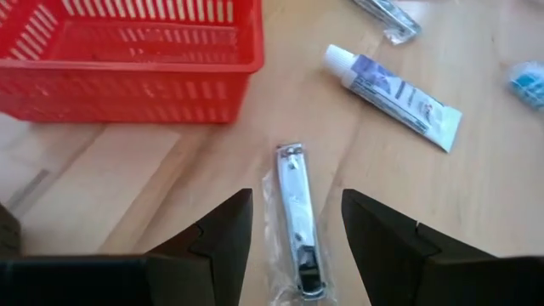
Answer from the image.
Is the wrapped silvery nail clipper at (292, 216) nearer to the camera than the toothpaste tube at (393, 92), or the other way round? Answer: the wrapped silvery nail clipper
